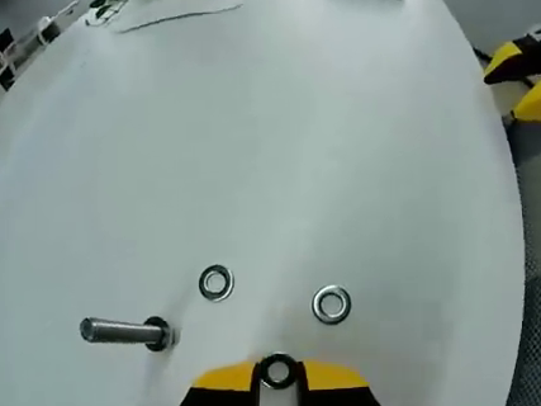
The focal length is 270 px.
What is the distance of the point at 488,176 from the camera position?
14.6cm

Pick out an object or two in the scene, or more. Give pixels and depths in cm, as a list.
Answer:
- threaded stud (123, 333): 9.1 cm
- white table (361, 127): 17.5 cm

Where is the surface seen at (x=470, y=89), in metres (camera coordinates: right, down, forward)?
(0.193, -0.122, 0.192)

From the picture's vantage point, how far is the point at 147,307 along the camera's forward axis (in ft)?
0.447

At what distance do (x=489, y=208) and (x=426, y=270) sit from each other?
2.85 inches

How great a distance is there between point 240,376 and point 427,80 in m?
0.264

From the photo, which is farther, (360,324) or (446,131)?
(446,131)

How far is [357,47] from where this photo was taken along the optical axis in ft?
0.746

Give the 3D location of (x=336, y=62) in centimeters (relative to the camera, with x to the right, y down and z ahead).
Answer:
(5.8, -13.0, 21.5)

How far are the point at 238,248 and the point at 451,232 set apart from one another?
12.7cm

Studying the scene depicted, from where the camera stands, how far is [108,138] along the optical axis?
210 mm

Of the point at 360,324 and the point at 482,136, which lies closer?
the point at 360,324

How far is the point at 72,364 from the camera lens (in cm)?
12.3

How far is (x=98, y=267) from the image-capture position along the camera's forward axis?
15.3 centimetres

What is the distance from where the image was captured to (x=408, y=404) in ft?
0.306

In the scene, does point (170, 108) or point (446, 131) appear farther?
point (170, 108)

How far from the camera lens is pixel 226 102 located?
0.667 ft

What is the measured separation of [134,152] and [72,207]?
0.072 m
